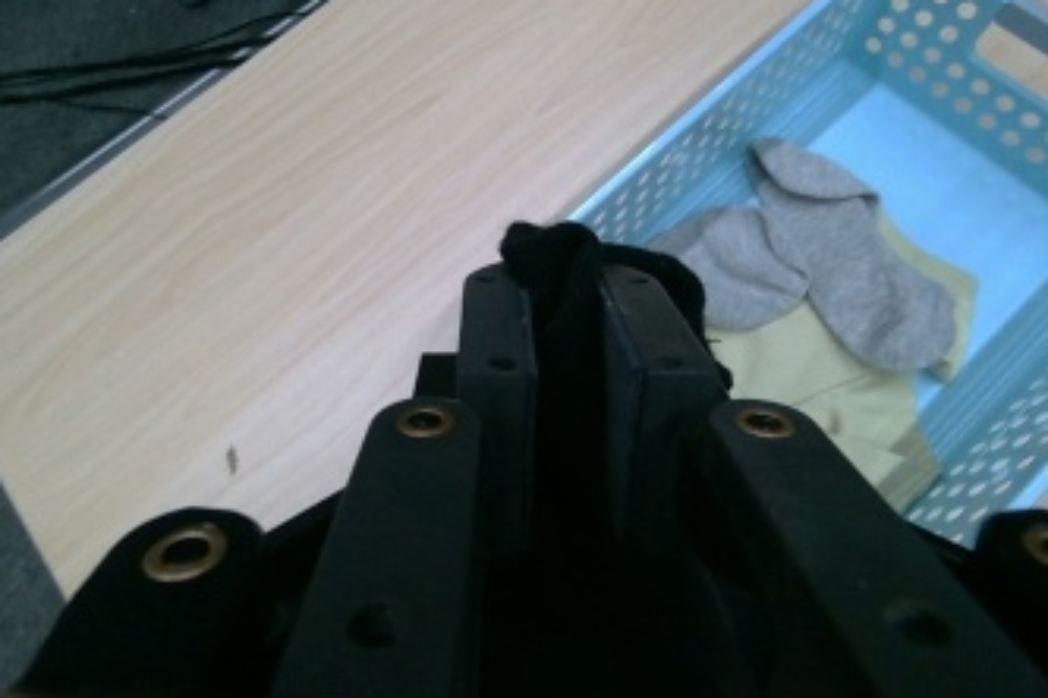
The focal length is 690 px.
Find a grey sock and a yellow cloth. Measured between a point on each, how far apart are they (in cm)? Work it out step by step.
Grey sock: at (882, 306), depth ≈ 34.7 cm
Yellow cloth: at (794, 369), depth ≈ 35.6 cm
Offset across the image ≈ 5.3 cm
Depth offset = 35.6 - 34.7 = 0.9 cm
Distance = √(offset across the image² + depth offset²) = √(5.3² + 0.9²) = 5.4 cm
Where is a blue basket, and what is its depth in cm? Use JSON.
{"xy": [1036, 199], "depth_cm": 37.9}
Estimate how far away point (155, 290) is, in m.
0.41
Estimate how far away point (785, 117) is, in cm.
40.4
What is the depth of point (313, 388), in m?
0.39
